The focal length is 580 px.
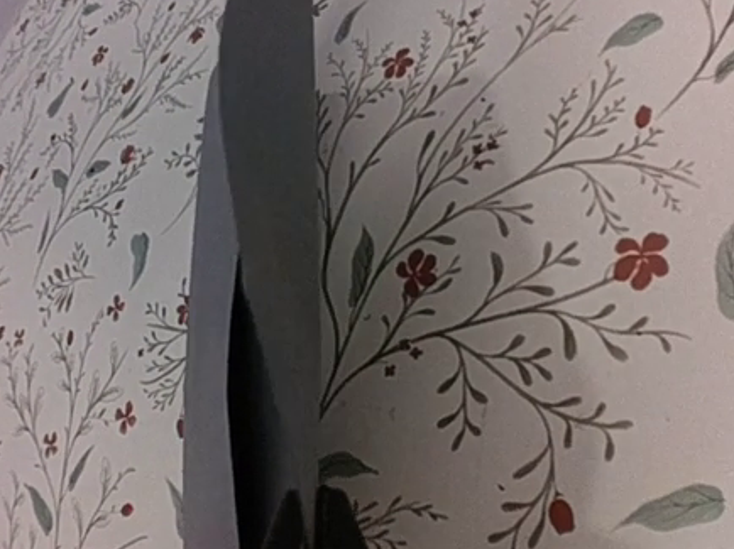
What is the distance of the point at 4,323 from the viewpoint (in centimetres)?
30.7

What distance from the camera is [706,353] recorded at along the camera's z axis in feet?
0.475

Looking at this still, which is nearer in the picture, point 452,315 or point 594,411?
point 594,411

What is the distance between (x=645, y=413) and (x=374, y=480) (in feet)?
0.283

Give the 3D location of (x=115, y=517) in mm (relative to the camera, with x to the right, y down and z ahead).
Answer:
(-108, 111, 225)

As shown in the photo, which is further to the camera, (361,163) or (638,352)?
(361,163)

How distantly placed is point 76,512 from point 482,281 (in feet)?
0.703

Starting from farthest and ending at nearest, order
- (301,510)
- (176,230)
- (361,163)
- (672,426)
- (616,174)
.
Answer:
(176,230) > (361,163) > (616,174) > (672,426) > (301,510)

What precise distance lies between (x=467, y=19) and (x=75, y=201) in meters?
0.236

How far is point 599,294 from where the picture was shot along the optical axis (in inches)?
6.46

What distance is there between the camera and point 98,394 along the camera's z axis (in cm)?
25.0

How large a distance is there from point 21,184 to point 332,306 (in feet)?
0.898

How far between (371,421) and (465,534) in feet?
0.160

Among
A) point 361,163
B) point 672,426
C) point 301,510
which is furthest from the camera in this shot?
point 361,163

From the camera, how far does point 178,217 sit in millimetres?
256

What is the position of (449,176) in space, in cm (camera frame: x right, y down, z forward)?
(2.9, -3.4, 19.8)

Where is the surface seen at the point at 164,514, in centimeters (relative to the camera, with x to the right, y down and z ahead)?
(-8.0, 10.0, 21.4)

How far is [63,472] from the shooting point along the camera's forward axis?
24.8 cm

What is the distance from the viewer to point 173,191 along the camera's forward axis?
26.3cm

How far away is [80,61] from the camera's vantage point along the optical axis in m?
0.353

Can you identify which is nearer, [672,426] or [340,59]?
[672,426]

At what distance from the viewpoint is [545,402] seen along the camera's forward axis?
0.536ft

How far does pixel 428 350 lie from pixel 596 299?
0.055 meters
